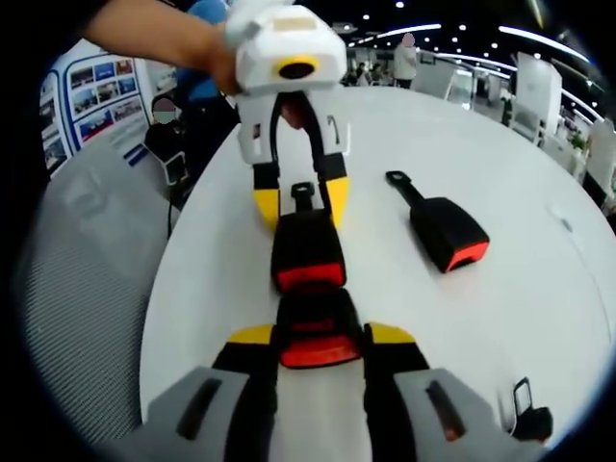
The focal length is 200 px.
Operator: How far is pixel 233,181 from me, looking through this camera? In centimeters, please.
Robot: 29.3 centimeters
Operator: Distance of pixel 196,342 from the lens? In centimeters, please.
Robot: 12.4 centimeters
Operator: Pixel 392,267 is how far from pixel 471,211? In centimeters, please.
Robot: 13.4 centimeters
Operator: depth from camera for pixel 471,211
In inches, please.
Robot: 7.2 inches
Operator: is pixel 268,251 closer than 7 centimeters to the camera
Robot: no
